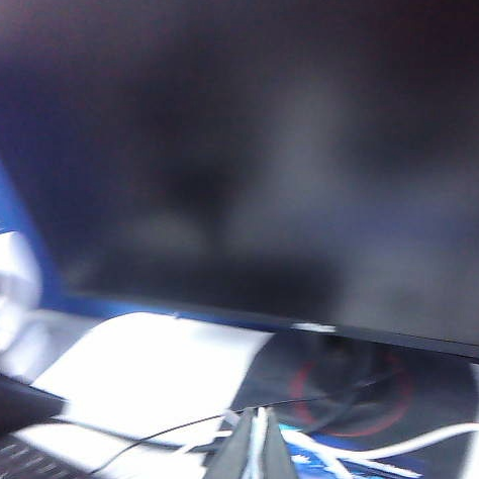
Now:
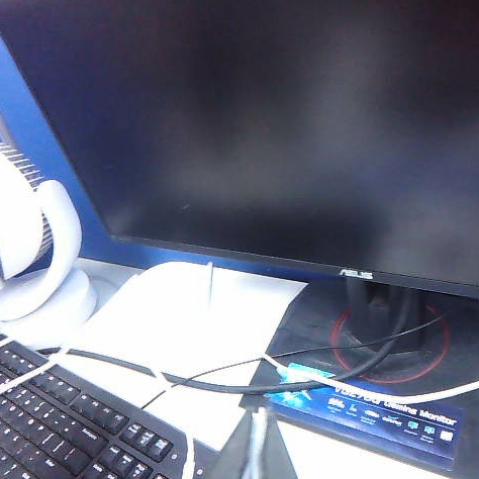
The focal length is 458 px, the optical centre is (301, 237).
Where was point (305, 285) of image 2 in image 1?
[268, 337]
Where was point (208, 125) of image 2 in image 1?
[171, 182]
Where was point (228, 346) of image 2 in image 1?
[189, 401]
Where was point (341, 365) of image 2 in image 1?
[304, 419]
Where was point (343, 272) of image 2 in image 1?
[305, 326]
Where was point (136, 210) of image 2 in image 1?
[97, 263]
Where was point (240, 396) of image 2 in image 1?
[203, 455]
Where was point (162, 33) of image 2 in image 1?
[127, 96]
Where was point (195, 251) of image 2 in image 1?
[156, 304]
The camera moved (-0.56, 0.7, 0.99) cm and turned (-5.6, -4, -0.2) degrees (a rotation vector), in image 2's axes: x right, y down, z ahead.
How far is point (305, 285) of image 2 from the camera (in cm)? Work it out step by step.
In image 1: (268, 337)
Lens distortion: small
With the camera's turn undone = (268, 337) rotated by (5.6, 4, 0.2) degrees = (300, 291)
Disparity in y = 291 − 285 = 6 px, too small to triangulate
Depth by eye ≈ 61.5 cm
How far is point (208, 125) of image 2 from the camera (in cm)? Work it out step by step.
In image 1: (171, 182)
Lens distortion: small
With the camera's turn undone = (171, 182) rotated by (5.6, 4, 0.2) degrees = (203, 137)
Disparity in y = 137 − 125 = 12 px
Pixels from centre = 137 − 237 = -100 px
Depth = (focal length × move down − pixels from centre × move ahead) ÷ disparity = (458 × 0.7 − (-100) × 0.99) ÷ 12 = (320.6 − (-99)) ÷ 12 = 419.6 ÷ 12 = 35.0 cm
